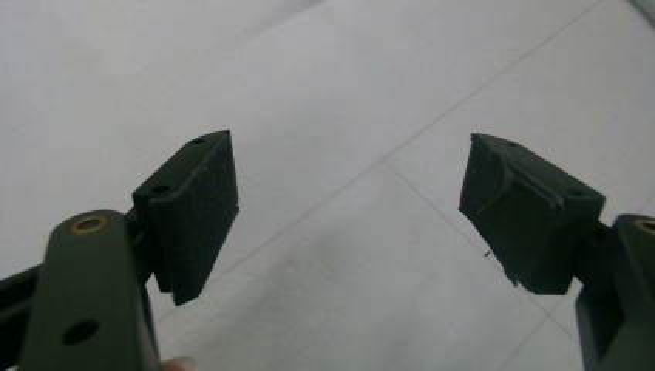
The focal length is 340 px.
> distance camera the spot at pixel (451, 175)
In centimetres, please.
16.0 cm
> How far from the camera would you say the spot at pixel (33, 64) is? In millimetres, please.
204 mm
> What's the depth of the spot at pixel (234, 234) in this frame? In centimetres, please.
14.8 cm
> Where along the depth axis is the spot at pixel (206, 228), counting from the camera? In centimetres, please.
8.7 cm
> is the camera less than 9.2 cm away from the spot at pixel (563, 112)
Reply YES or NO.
NO
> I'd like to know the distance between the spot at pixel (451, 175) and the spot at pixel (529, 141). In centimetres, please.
4.5 cm
